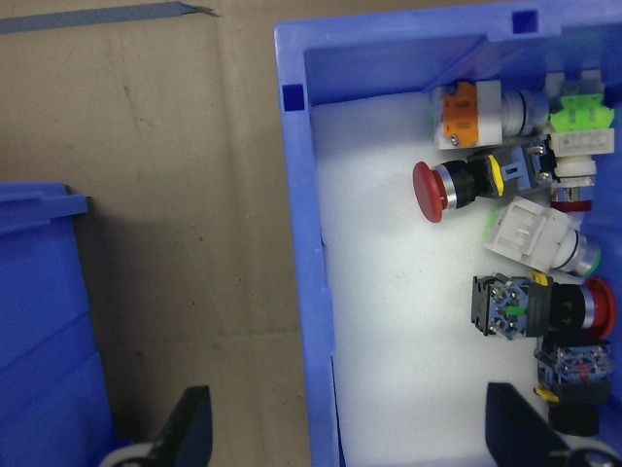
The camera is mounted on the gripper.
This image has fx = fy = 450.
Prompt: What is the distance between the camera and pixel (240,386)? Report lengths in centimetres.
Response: 33.9 centimetres.

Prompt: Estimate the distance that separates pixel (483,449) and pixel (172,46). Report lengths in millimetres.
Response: 361 millimetres.

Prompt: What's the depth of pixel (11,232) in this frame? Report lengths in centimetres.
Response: 24.3 centimetres.

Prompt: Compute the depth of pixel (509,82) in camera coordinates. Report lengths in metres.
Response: 0.266 metres.

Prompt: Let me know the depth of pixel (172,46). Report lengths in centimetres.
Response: 31.0 centimetres.

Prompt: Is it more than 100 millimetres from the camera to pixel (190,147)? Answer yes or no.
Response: Yes.

